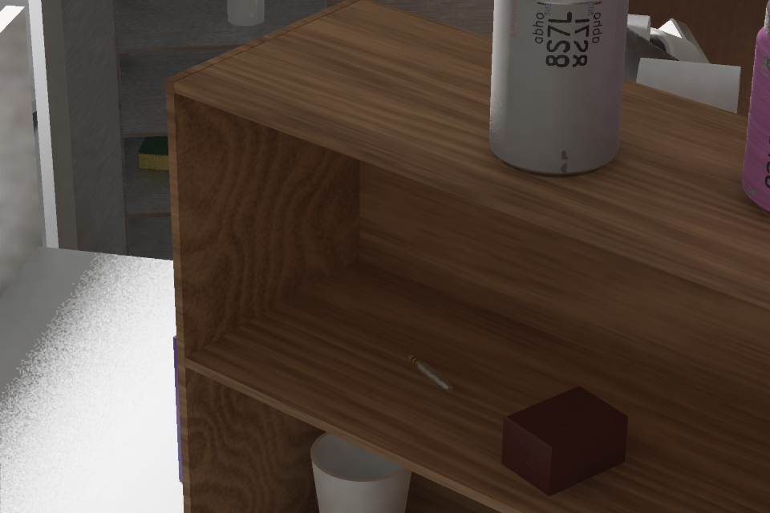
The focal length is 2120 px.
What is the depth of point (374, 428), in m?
1.318
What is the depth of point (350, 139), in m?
1.227
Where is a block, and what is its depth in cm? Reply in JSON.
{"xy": [564, 440], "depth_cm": 124.5}
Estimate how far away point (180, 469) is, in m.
1.957
